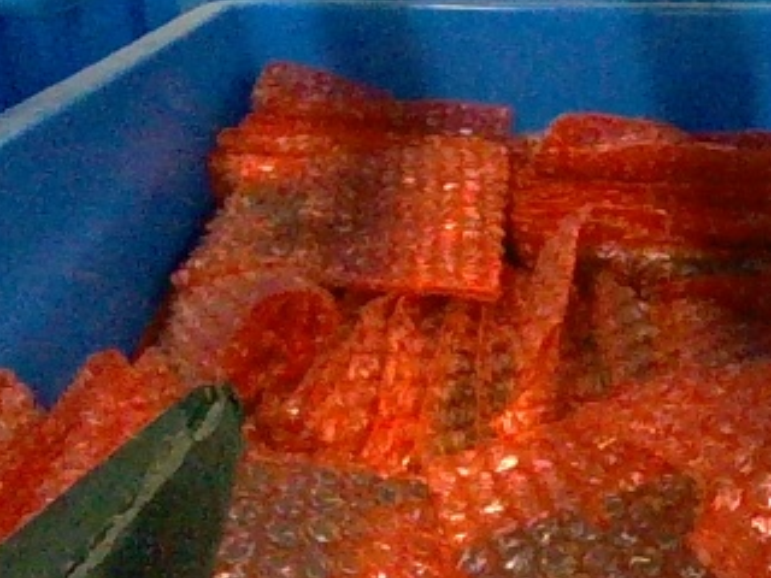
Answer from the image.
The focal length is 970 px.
1. How much further along its pointing direction must the tool tip go to reach the level of the red bags at pixel column 471, row 388?
17.9 cm
2. What lateral offset do the fingertips have to make up to be aligned with the red bags at pixel column 471, row 388?
Left by 3.3 cm
